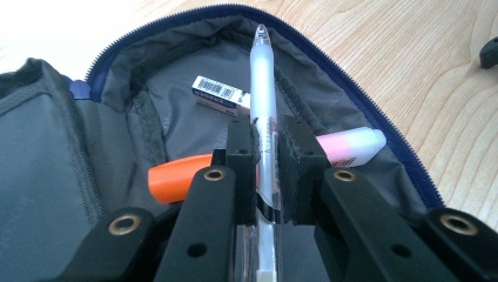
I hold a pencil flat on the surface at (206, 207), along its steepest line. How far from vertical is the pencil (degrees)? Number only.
50

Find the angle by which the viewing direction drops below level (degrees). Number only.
64

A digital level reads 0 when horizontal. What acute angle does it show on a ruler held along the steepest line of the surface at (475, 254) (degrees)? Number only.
40

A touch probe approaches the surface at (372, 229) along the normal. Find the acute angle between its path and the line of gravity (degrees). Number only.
40

